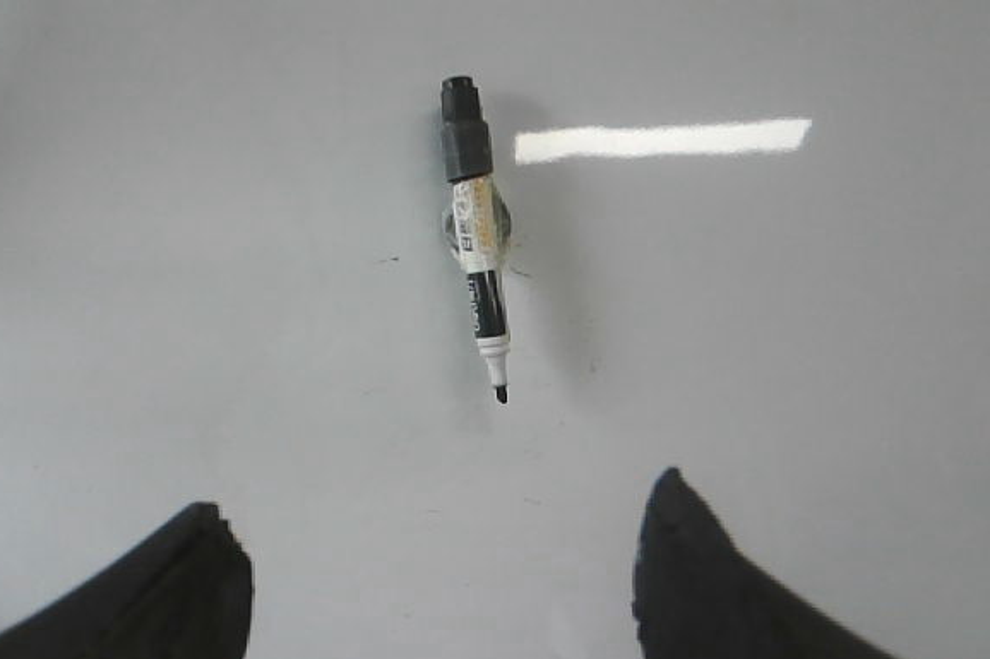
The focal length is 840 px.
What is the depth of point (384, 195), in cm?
37.1
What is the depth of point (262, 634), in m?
0.418
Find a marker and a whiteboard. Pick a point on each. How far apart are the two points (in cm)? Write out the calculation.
Marker: pixel (466, 141), depth ≈ 34.4 cm
Whiteboard: pixel (185, 290), depth ≈ 38.2 cm
Difference across the image ≈ 13.9 cm
Depth difference = 38.2 - 34.4 = 3.8 cm
Total distance = sqrt(difference across the image^2 + depth difference^2) = sqrt(13.9^2 + 3.8^2) = 14.4 cm
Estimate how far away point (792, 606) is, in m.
0.086
